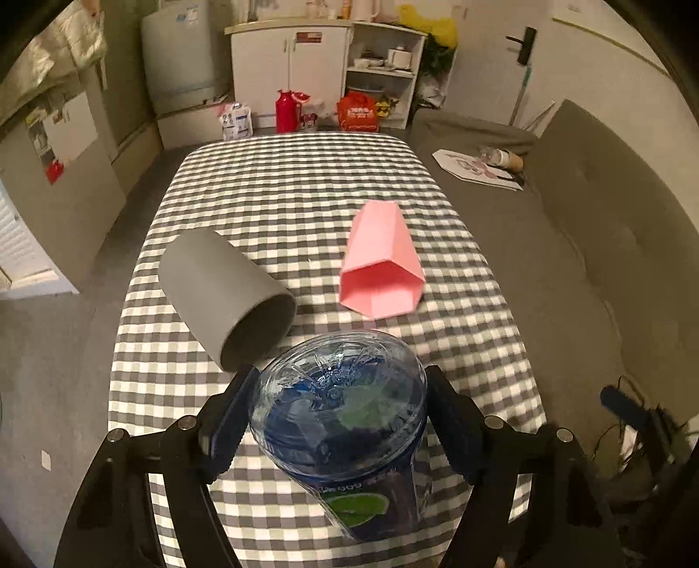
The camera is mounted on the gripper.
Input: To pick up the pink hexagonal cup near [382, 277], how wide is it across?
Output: 57 mm
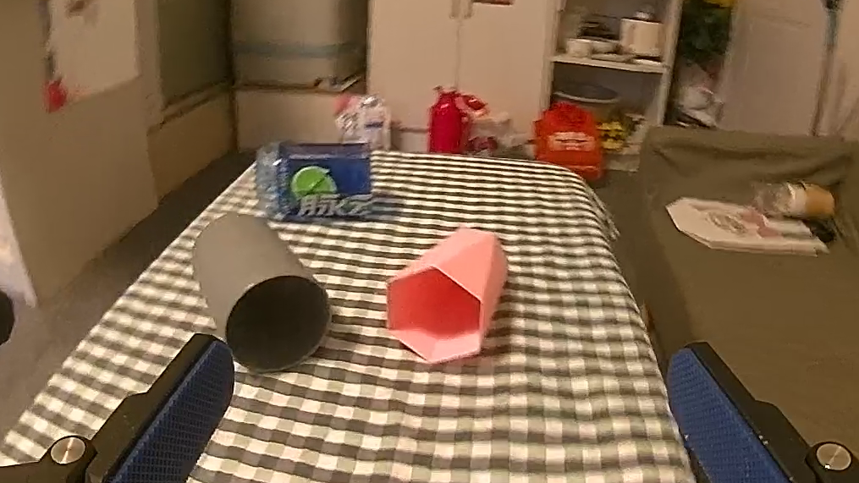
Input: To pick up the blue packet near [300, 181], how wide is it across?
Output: 70 mm
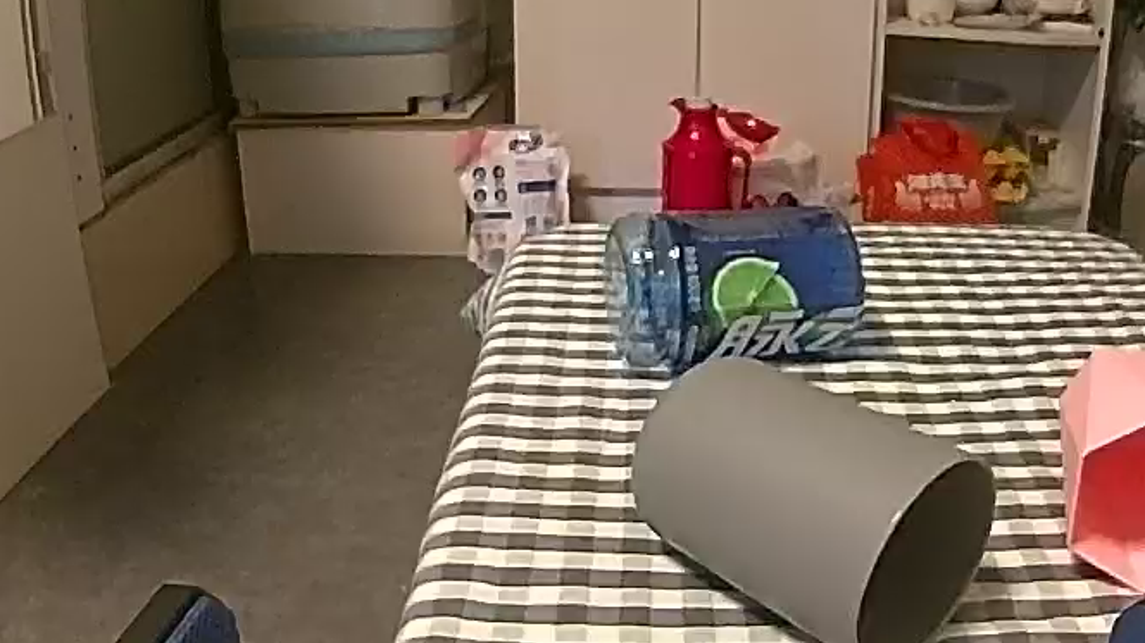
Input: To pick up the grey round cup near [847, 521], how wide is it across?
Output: 66 mm
